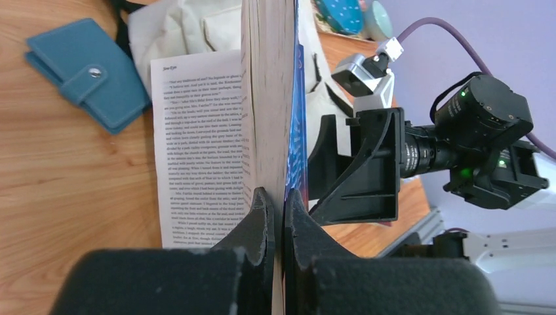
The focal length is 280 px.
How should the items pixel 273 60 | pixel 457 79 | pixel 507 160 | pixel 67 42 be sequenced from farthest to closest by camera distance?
pixel 457 79 > pixel 507 160 > pixel 67 42 > pixel 273 60

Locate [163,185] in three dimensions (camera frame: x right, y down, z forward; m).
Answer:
(-0.121, 0.025, 0.286)

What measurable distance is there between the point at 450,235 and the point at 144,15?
0.618 metres

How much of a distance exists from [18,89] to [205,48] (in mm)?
183

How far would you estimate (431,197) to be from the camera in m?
0.876

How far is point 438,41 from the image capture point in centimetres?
78.9

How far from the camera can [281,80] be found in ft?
0.397

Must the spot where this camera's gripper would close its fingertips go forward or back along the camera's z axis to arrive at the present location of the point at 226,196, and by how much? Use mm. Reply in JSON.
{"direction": "forward", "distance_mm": 117}

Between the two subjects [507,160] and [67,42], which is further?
[507,160]

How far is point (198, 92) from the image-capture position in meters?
0.273

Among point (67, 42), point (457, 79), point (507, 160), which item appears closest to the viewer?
point (67, 42)

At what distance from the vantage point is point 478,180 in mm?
303

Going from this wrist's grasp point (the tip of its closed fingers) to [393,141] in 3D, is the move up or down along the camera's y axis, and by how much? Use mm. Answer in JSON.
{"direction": "up", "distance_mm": 34}

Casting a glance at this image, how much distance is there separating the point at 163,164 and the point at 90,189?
2.87 inches

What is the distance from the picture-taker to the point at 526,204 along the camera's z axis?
1.039ft

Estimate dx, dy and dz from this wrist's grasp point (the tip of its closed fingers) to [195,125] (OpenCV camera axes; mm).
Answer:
(-84, -52, 125)

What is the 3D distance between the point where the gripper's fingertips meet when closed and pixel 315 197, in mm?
191

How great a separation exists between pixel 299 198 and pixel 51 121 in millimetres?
273

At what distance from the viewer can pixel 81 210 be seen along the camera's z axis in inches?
10.43

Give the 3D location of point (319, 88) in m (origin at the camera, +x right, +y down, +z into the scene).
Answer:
(0.069, -0.136, 0.533)

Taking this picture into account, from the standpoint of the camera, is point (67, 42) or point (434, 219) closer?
point (67, 42)

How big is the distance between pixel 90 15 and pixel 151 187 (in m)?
0.203

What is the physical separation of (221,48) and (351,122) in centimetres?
18.4

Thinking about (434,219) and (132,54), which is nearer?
(132,54)

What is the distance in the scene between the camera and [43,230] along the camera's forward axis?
0.798ft

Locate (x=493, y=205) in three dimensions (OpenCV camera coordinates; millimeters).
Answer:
(239, 51, 319)

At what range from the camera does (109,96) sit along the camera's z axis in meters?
0.290
